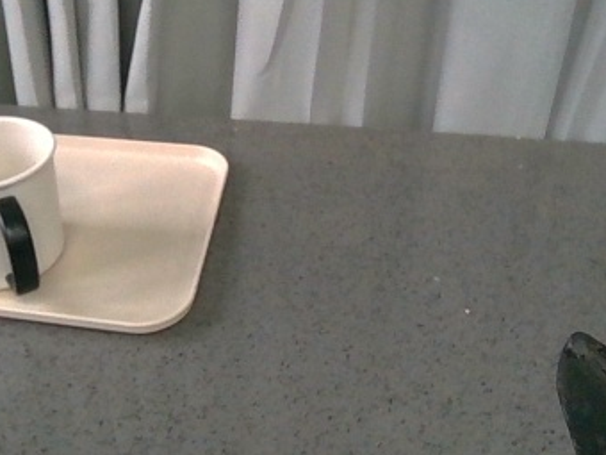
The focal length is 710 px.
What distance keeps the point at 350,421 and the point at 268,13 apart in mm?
358

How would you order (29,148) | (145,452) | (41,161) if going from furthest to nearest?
(29,148), (41,161), (145,452)

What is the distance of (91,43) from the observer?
0.636 meters

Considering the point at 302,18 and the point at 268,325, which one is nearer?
the point at 268,325

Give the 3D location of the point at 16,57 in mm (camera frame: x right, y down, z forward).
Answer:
(-275, -163, 648)

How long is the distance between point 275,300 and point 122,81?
0.321 m

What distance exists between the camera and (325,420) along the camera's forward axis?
39.5cm

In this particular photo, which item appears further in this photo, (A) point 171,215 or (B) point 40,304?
(A) point 171,215

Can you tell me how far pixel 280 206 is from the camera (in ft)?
1.855

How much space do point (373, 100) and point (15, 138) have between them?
0.335 m

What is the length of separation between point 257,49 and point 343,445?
1.221ft

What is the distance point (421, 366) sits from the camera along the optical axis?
435 millimetres

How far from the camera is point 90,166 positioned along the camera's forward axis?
591 mm

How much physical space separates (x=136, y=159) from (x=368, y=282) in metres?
0.238

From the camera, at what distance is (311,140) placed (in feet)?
2.169

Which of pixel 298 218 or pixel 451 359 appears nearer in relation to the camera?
pixel 451 359

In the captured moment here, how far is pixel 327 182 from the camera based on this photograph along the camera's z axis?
1.965ft

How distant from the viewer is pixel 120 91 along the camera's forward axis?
0.675 metres

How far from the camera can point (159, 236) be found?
0.517m

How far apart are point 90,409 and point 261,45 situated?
1.192 feet

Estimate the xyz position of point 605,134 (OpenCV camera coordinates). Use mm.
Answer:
(266, -84, 667)

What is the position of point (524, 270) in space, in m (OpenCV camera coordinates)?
(0.152, 0.029, 0.518)

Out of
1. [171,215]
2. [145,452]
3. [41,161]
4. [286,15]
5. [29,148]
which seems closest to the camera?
[145,452]
